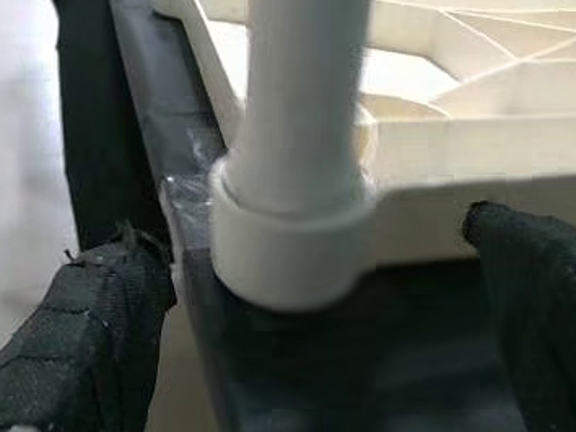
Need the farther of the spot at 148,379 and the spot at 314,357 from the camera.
The spot at 314,357
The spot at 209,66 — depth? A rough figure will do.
14 in
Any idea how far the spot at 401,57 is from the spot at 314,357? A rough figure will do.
11 in
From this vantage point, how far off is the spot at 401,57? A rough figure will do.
16 in
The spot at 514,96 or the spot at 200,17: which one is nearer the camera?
The spot at 514,96
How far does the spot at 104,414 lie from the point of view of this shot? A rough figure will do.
3 in
